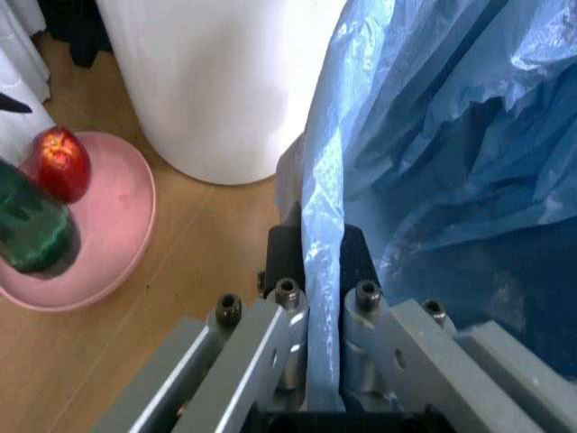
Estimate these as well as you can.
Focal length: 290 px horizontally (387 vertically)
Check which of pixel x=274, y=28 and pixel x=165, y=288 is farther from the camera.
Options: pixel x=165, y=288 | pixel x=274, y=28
pixel x=165, y=288
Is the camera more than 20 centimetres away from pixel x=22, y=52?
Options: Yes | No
Yes
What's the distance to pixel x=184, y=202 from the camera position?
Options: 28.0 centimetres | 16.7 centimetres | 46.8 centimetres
46.8 centimetres
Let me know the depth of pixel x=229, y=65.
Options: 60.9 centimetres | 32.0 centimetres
32.0 centimetres
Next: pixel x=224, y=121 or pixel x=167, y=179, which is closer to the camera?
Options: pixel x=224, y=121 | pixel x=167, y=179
pixel x=224, y=121
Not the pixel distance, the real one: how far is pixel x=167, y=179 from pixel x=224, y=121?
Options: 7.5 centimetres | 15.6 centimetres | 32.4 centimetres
15.6 centimetres
